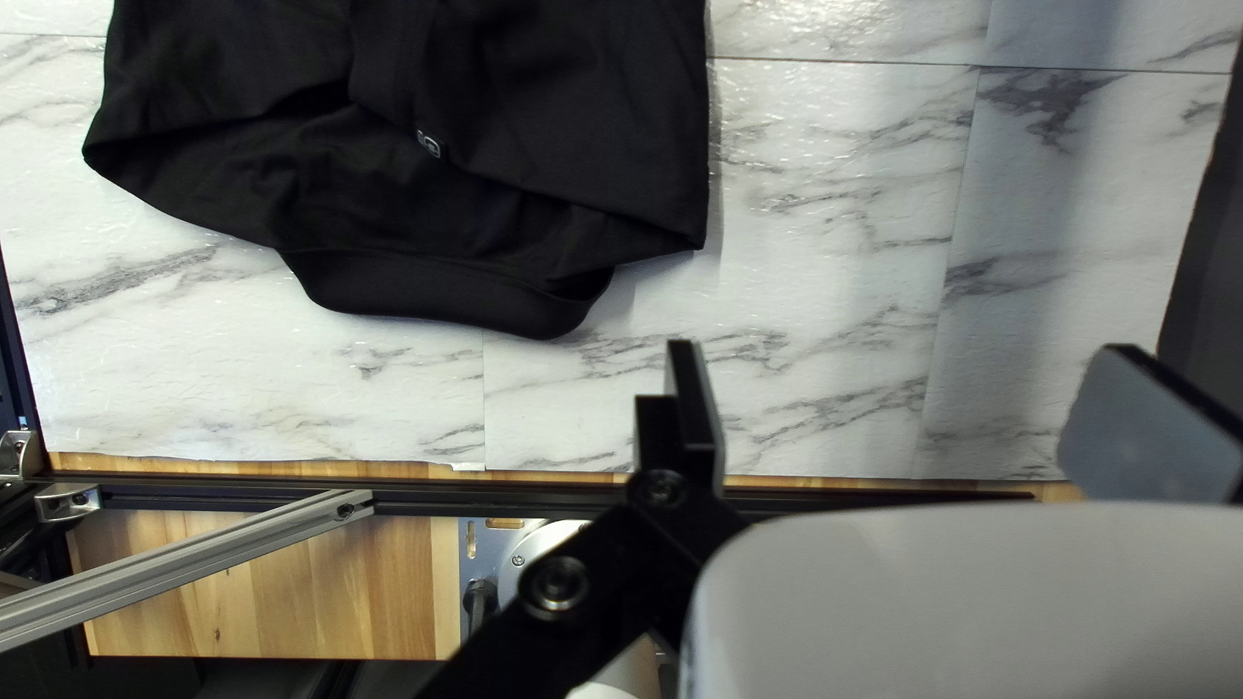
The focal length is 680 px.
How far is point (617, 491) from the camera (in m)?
0.492
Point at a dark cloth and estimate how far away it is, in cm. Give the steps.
Pixel: (450, 144)
Edge pixels: (95, 169), (707, 169)
Span in pixels = 707 - 95 = 612 px
Physical span: about 36.0 cm
Depth = focal length * physical span / span in pixels = 680 * 36.0 / 612 = 40.0 cm
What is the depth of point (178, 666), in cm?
55.0
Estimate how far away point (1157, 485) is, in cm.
12.3
